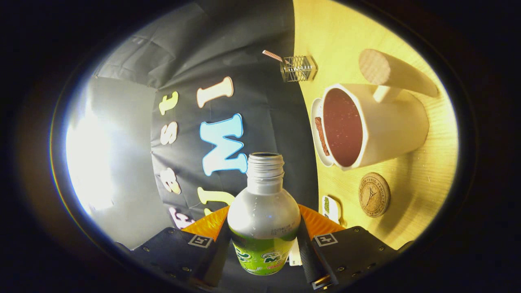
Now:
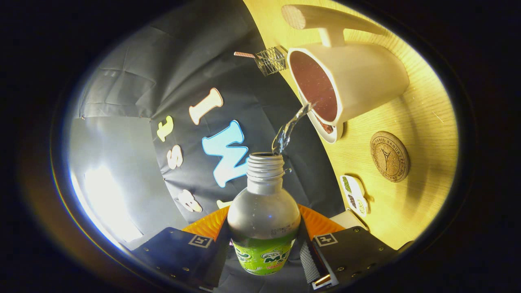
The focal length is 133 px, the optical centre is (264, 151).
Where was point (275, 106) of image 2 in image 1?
[283, 111]
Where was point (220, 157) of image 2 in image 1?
[214, 145]
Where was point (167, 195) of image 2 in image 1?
[150, 168]
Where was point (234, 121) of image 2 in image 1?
[238, 114]
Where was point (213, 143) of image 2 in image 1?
[211, 130]
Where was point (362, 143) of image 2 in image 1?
[354, 176]
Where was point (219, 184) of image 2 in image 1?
[205, 172]
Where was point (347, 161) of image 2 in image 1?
[334, 185]
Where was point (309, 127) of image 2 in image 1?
[308, 141]
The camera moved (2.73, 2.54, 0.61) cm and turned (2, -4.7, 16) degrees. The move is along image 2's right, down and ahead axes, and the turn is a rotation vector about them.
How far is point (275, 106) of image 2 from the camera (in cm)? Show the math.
Same point in image 1: (283, 111)
Lens distortion: too large to triangulate
Depth ≈ 64.8 cm
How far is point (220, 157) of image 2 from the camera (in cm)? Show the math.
Same point in image 1: (214, 145)
Lens distortion: small
Corrected for the turn = (214, 145) rotated by (-2, 4.7, -16) degrees = (227, 162)
Disparity in x = 227 - 220 = 7 px, too small to triangulate
Depth ≈ 74.3 cm
